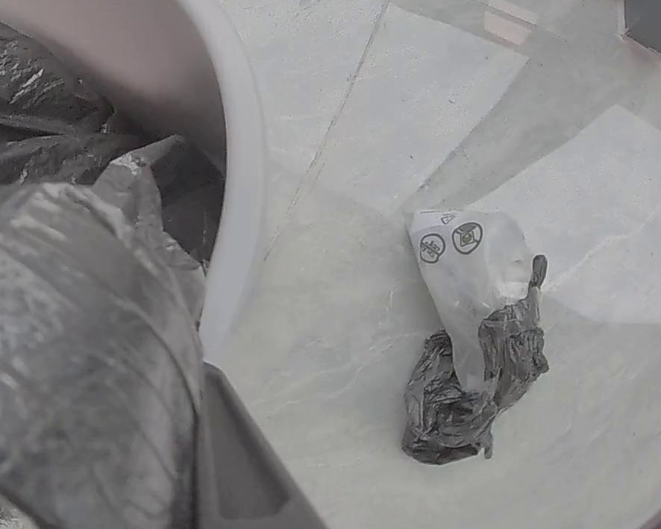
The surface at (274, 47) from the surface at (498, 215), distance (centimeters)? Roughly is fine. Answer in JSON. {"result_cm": 26}
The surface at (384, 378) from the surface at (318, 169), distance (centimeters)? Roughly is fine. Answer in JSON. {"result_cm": 19}
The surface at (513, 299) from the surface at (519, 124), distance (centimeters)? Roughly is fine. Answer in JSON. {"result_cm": 18}
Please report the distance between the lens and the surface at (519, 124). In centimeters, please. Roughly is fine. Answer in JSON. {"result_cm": 36}
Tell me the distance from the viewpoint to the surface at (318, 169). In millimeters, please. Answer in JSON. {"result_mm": 349}
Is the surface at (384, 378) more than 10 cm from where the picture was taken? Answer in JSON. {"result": true}
